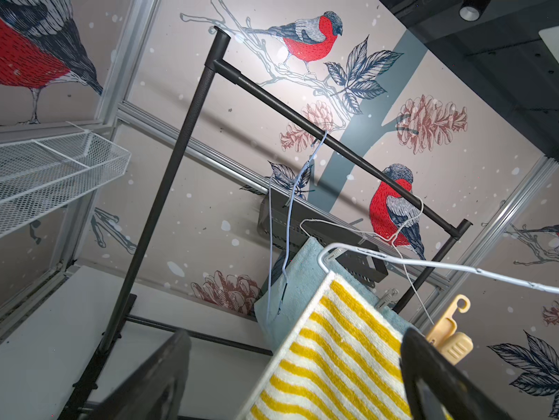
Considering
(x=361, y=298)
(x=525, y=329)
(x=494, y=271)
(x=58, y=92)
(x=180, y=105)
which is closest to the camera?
(x=361, y=298)

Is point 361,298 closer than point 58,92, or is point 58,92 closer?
point 361,298

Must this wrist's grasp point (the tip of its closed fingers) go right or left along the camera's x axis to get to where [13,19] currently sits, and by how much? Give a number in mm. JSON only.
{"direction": "left", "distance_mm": 338}

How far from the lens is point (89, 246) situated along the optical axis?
2.308 ft

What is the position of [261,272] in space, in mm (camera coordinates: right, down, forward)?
(-58, 198, 814)

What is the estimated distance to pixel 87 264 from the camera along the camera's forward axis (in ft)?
2.301

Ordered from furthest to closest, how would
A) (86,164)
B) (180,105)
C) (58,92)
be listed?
(180,105) → (86,164) → (58,92)

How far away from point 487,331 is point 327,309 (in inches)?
34.59

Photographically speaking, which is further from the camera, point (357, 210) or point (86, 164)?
point (357, 210)

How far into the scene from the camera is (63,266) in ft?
2.219

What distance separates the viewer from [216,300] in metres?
0.824

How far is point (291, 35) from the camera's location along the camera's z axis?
578 millimetres

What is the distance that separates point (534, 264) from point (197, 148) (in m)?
1.033

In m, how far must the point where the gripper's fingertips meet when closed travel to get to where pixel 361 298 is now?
0.106

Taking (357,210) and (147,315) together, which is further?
(357,210)

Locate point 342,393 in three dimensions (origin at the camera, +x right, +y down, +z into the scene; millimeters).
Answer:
(54, 145, 199)

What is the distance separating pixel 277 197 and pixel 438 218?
0.396m

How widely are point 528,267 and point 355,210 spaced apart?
0.552m

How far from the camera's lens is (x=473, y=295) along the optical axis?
0.807m

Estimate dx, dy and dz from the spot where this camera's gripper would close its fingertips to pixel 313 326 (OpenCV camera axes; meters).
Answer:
(0.023, 0.042, 0.100)

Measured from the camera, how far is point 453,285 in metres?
0.877

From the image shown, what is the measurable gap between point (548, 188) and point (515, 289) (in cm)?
33.4

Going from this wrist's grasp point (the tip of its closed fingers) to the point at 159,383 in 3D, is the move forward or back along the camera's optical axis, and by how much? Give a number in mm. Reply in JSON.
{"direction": "back", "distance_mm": 18}

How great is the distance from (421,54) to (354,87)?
0.206 metres

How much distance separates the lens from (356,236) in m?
0.738

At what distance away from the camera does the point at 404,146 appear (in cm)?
71.5

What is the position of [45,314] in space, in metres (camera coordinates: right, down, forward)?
(-0.493, 0.206, 0.536)
